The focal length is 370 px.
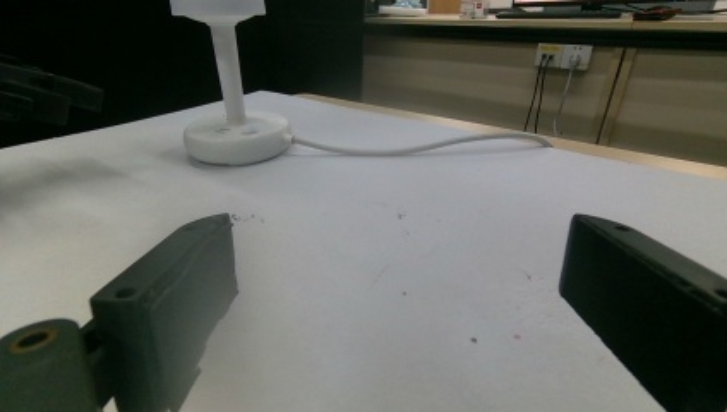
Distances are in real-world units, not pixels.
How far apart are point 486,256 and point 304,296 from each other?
119 millimetres

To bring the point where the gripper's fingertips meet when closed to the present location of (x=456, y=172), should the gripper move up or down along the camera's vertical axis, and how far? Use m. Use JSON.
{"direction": "up", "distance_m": 0.038}

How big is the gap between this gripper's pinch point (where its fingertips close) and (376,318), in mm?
101

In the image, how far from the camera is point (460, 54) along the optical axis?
1.51 metres

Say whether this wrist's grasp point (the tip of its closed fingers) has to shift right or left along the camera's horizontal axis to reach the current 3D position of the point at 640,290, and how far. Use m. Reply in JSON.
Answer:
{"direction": "right", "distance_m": 0.045}

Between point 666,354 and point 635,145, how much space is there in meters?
1.53

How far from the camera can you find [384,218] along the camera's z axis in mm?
287

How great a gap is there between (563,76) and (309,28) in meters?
0.91

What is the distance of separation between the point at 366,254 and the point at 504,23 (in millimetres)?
1389

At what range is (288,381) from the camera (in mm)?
166

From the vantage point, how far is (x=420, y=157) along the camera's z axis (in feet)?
1.30

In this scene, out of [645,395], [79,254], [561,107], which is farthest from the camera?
[561,107]

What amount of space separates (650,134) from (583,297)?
4.942 feet

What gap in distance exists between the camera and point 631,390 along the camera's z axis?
15.9cm

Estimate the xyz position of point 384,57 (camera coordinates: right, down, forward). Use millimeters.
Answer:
(103, -688, 1732)

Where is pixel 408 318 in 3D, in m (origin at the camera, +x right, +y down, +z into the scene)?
(0.024, 0.060, 0.198)

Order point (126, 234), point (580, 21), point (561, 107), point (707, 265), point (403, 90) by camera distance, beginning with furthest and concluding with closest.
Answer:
point (403, 90), point (561, 107), point (580, 21), point (126, 234), point (707, 265)

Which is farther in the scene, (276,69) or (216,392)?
(276,69)

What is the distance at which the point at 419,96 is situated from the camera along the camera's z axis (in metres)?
1.70

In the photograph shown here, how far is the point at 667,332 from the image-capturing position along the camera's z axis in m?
0.07

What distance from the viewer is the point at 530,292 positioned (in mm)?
212

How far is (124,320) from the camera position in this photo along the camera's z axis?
0.06 metres

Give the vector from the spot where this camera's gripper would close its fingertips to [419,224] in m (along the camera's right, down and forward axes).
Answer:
(0.033, 0.007, 0.167)

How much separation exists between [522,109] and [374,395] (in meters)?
1.50

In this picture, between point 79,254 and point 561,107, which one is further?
point 561,107

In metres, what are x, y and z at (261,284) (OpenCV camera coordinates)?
(-0.061, 0.047, 0.224)

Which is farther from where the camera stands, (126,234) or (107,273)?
(126,234)
